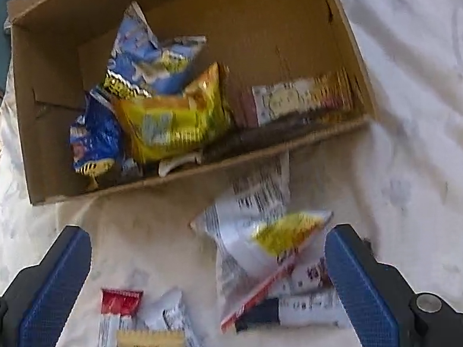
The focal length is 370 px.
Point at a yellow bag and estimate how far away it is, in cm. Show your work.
Pixel: (175, 119)
Edge pixels: (168, 96), (189, 152)
Size in the image = sqrt((189 - 168)**2 + (152 - 96)**2) = 60 px
Actual size ~ 4.4 cm
Depth = focal length * actual size / size in the image = 370 * 4.4 / 60 = 27.1 cm
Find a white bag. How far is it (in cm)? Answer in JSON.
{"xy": [257, 232], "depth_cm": 21.2}
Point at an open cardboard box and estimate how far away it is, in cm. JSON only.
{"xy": [25, 107], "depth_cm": 31.3}
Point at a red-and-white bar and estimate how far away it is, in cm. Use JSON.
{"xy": [112, 333], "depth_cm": 26.7}
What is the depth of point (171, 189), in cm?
33.6
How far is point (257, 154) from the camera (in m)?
0.22
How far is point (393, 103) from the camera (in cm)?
26.6
